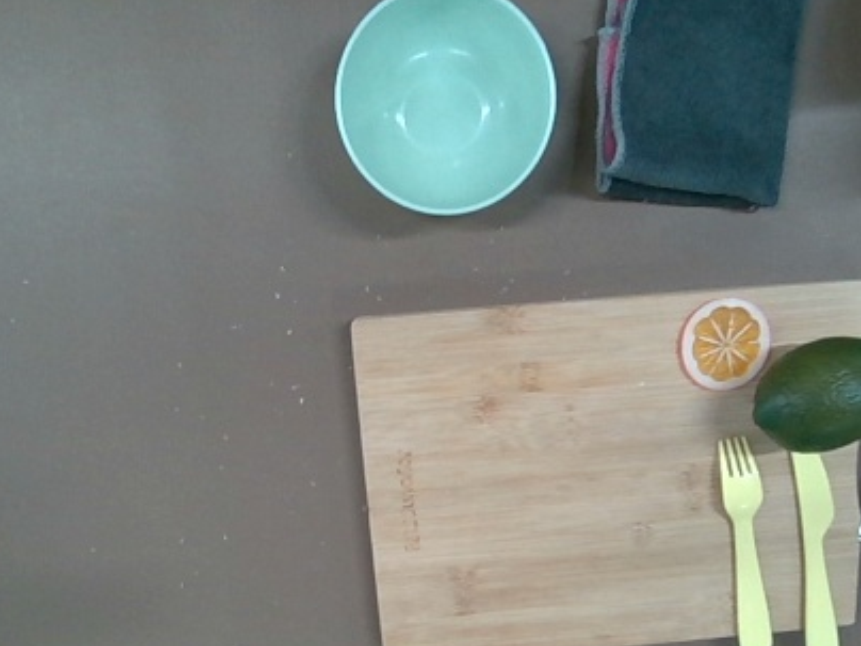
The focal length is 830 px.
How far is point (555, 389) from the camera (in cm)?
52.7
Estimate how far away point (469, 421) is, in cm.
53.1
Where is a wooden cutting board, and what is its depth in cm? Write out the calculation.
Pixel: (591, 470)
Endpoints: (610, 300), (637, 644)
Size in the image = sqrt((637 - 610)**2 + (644 - 300)**2) = 345 px
Real size ~ 23.9 cm
Distance from the camera = focal length * real size / size in the image = 830 * 23.9 / 345 = 57.5 cm
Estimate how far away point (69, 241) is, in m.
0.513
